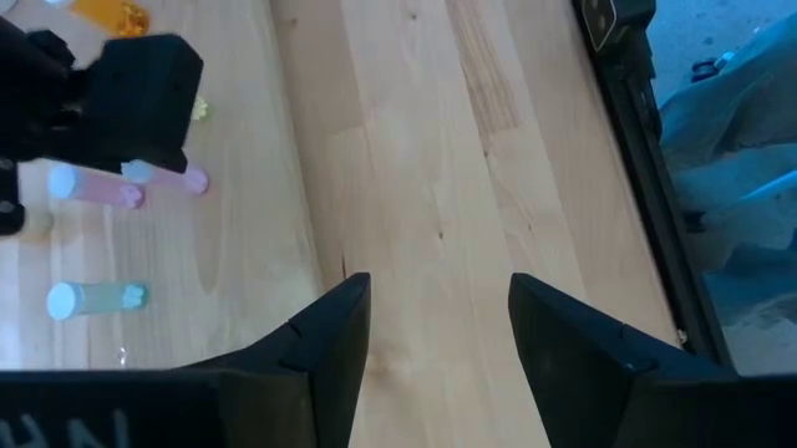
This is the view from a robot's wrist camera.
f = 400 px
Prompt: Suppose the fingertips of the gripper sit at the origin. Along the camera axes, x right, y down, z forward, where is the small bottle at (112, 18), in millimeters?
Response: -269, -206, 247

